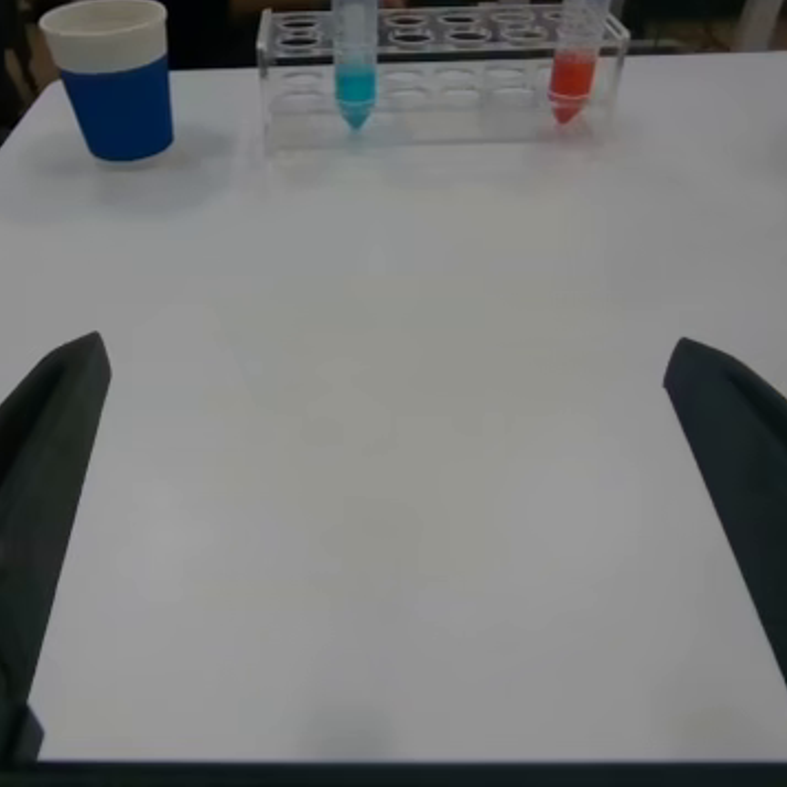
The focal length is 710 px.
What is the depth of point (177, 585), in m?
0.252
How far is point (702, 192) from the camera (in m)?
0.440
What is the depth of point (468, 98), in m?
0.523
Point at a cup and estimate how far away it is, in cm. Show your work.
Pixel: (106, 34)
Edges: (66, 83), (169, 77)
Size in pixels = √((169 − 66)² + (83 − 77)²) = 103 px
True size ≈ 6.4 cm
Depth = focal length × true size ÷ size in pixels = 710 × 6.4 ÷ 103 = 44.1 cm
